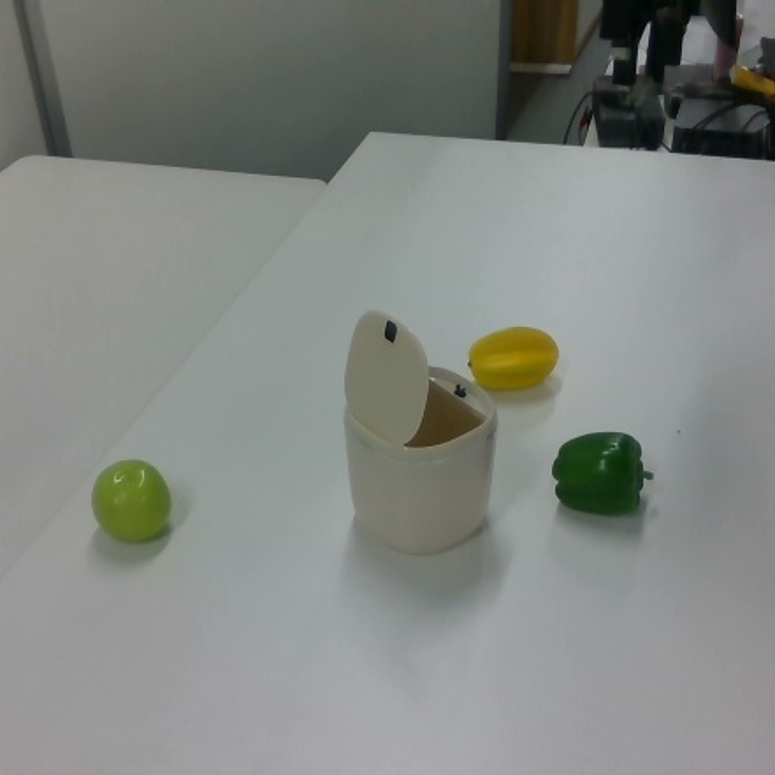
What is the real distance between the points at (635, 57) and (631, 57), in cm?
0.3
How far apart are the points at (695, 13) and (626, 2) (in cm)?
13.8
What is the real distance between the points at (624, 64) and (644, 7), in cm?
5.4
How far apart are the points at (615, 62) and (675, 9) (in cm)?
9.5
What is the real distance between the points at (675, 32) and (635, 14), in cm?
9.0
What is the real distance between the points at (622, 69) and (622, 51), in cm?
1.6
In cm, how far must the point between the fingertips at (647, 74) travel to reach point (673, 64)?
4.4
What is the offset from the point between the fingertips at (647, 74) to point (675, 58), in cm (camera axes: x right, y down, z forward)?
3.4, -2.2, 1.9
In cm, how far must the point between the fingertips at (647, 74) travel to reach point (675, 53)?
4.6
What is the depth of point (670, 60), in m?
1.093
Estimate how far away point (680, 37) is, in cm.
107.5
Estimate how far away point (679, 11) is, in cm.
105.5
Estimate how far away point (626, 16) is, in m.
0.986
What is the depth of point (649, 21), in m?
1.009
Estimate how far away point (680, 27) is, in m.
1.074
